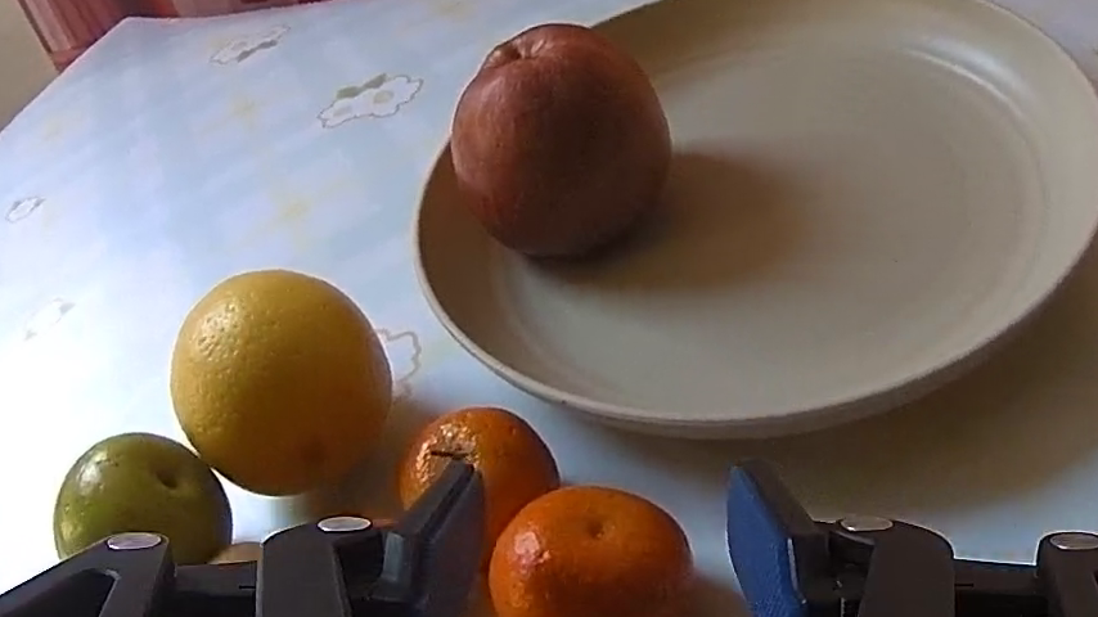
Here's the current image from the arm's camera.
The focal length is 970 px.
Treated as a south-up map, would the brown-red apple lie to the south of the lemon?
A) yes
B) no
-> A) yes
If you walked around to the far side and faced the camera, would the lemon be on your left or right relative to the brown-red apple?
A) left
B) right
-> B) right
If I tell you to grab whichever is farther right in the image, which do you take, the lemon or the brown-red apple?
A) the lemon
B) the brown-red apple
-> B) the brown-red apple
